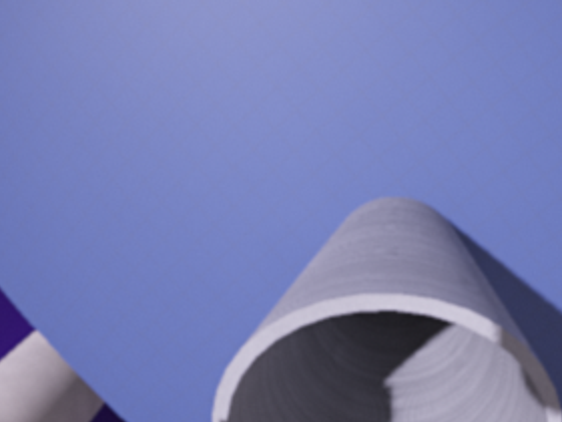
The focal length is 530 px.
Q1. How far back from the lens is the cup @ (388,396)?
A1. ~16.1 centimetres

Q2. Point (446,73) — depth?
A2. ~18.2 centimetres

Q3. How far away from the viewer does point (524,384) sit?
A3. ~10.4 centimetres

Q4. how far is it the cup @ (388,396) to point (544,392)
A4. ~8.0 centimetres

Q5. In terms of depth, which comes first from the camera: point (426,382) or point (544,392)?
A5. Point (544,392)

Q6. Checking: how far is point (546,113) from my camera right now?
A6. ~17.6 centimetres

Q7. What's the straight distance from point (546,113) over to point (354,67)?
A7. ~7.4 centimetres

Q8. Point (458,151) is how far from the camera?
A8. ~18.8 centimetres

